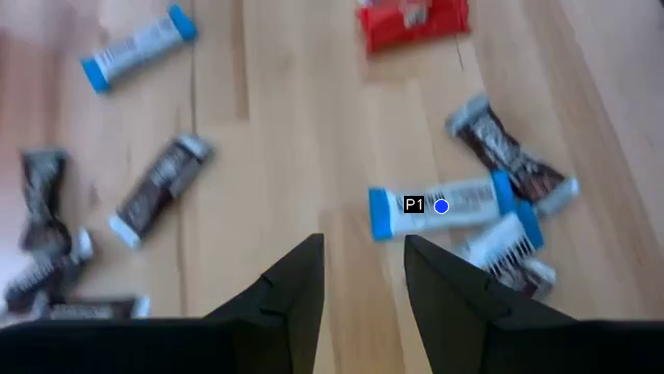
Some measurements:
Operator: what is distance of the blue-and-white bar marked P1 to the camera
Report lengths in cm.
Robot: 21.3
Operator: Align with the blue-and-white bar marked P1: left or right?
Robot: right
